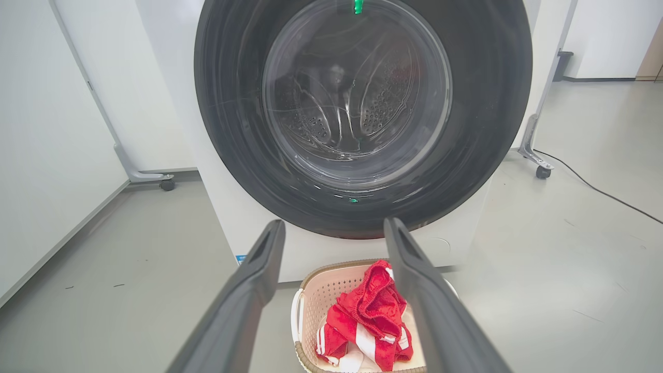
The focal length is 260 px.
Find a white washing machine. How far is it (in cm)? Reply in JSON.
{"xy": [350, 99], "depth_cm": 45.9}
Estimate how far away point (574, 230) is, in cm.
76.4
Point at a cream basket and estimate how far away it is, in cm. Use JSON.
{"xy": [332, 280], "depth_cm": 53.5}
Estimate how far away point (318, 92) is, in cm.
44.9
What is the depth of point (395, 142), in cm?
48.7
